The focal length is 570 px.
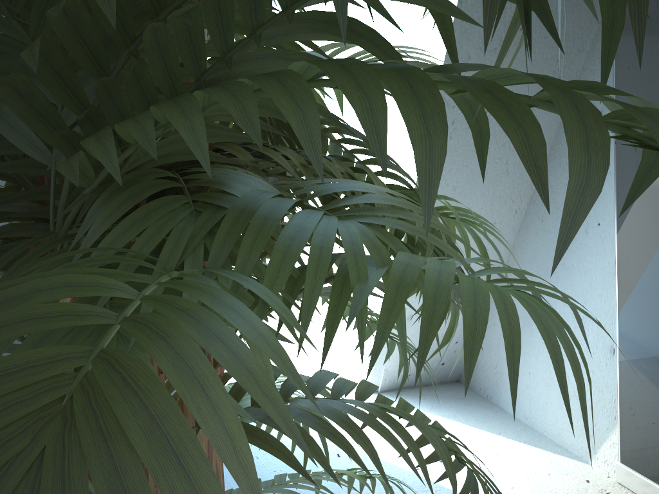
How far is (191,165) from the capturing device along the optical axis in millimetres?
408

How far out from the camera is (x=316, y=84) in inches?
9.5

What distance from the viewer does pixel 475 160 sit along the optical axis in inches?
71.1

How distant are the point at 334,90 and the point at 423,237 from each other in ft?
1.32

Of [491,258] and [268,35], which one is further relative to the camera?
[491,258]

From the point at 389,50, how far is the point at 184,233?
0.14 meters

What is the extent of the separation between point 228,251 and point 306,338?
0.09 metres

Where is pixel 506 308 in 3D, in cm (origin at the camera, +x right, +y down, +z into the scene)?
(8, 3, 26)

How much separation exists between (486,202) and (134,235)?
1.77 metres

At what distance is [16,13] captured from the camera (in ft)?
1.03

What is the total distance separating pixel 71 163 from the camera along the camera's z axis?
0.25 meters

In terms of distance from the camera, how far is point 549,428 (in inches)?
76.7

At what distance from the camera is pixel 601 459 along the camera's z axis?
1.70 m

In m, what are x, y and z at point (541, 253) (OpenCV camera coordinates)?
(0.72, 0.02, 1.93)

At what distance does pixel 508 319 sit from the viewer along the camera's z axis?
0.25 metres

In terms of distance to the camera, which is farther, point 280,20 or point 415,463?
point 415,463

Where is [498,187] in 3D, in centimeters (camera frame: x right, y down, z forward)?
(56, -20, 190)

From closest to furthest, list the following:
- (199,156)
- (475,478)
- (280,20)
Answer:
(199,156) < (280,20) < (475,478)

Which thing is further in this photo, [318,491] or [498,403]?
[498,403]

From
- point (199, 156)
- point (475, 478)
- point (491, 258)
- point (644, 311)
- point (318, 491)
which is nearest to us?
point (199, 156)

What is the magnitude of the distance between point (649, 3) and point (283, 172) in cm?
130

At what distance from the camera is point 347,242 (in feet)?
0.96

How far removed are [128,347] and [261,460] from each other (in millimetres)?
1743
